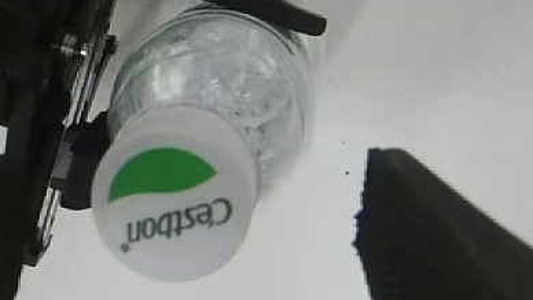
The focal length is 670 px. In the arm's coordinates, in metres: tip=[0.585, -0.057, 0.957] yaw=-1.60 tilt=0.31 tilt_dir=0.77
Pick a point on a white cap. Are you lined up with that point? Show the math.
White cap: at (176, 175)
Spot straight below the gripper: (202, 184)
Gap right in the picture: about -0.005 m
Gap up in the picture: about 0.002 m
Picture right, in the arm's axes = (cos(yaw), sin(yaw)) = (cos(-1.60), sin(-1.60)) = (-0.029, -1.000)
Picture up, in the arm's axes = (-sin(yaw), cos(yaw)) = (1.000, -0.029)
Move = gap right * picture right + gap up * picture up = -0.005 * (-0.029, -1.000) + 0.002 * (1.000, -0.029) = (0.002, 0.005) m
New position = tip + move = (0.585, -0.057) + (0.002, 0.005) = (0.587, -0.052) m
Length of the move = sqrt(0.002^2 + 0.005^2) = 0.005 m
Lined up (within 0.02 m)? 0.005 < 0.02, so yes
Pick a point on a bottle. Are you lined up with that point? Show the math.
Bottle: at (210, 114)
Spot straight below the gripper: (202, 184)
Gap right in the picture: about -0.001 m
Gap up in the picture: about 0.009 m
Picture right, in the arm's axes = (cos(yaw), sin(yaw)) = (cos(-1.60), sin(-1.60)) = (-0.029, -1.000)
Picture up, in the arm's axes = (-sin(yaw), cos(yaw)) = (1.000, -0.029)
Move = gap right * picture right + gap up * picture up = -0.001 * (-0.029, -1.000) + 0.009 * (1.000, -0.029) = (0.009, 0.001) m
New position = tip + move = (0.585, -0.057) + (0.009, 0.001) = (0.594, -0.056) m
Length of the move = sqrt(0.009^2 + 0.001^2) = 0.009 m
Lined up (within 0.02 m)? 0.009 < 0.02, so yes
